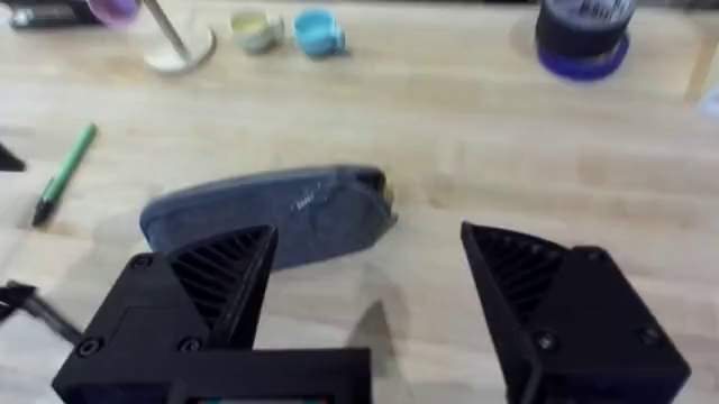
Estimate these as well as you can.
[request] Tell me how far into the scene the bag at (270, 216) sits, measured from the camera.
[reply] 14.6 inches
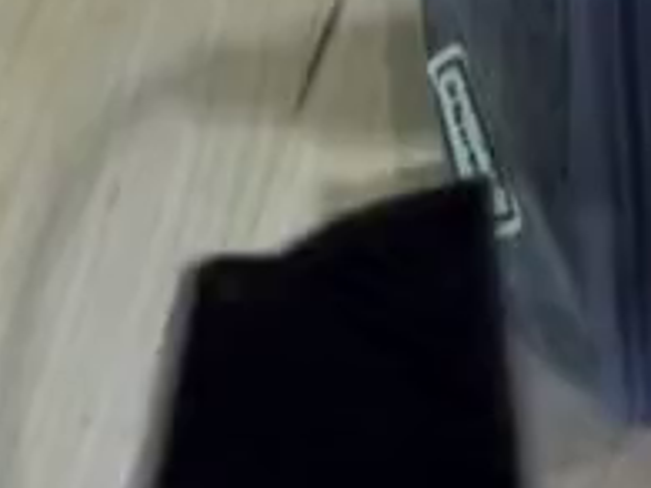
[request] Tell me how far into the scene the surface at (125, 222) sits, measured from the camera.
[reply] 11.3 inches
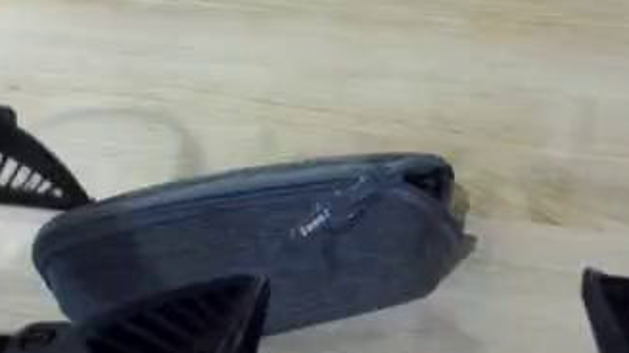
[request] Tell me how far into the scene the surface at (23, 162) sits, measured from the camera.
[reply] 14.6 inches
